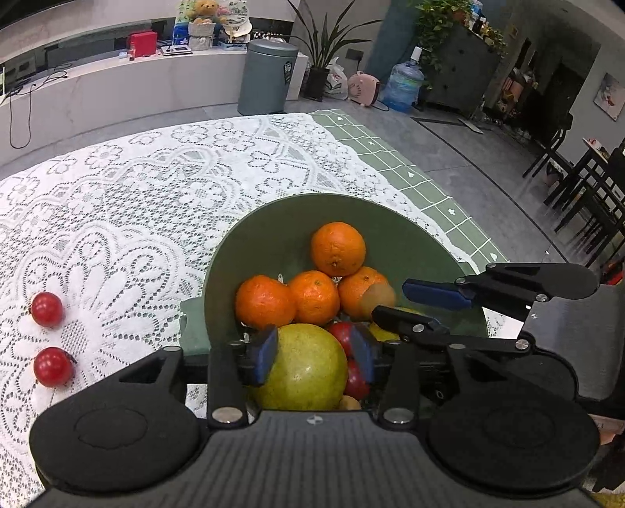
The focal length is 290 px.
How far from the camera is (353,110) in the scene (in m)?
1.787

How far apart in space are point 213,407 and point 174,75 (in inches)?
60.09

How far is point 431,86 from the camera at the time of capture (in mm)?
2085

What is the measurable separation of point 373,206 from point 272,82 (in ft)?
4.222

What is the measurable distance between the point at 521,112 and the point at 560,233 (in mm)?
3345

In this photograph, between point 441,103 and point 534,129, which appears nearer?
point 441,103

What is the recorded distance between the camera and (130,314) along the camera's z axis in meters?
0.205

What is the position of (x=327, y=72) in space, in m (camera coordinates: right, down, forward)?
(0.090, -1.221, 1.605)

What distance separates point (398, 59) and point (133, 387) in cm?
277.7

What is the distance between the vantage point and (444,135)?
2.017 metres

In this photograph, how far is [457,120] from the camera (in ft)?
8.496

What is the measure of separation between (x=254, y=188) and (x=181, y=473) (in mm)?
331

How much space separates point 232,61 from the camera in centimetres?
119.3

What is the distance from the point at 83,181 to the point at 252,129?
279mm

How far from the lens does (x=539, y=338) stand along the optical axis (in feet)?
0.354

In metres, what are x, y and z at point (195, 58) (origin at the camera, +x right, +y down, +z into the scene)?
(-0.570, -0.983, 1.075)

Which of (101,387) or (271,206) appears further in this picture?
(271,206)

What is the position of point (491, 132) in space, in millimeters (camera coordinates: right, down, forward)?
(2235, -1613, 2906)

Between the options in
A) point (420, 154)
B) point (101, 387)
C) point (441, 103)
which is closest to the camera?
point (101, 387)

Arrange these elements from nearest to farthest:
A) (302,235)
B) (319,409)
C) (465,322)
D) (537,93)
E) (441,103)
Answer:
(319,409), (465,322), (302,235), (441,103), (537,93)

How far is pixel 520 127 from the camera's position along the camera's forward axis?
367.9 cm

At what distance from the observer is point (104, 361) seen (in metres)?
0.174

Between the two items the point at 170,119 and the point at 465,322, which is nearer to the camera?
the point at 465,322
